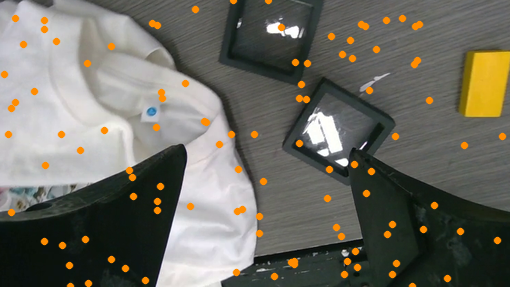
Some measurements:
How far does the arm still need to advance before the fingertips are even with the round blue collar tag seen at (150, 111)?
9.5 cm
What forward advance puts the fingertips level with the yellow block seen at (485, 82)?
8.4 cm
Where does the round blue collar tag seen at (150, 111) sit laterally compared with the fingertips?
left 10.5 cm
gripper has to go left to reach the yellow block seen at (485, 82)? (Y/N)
N
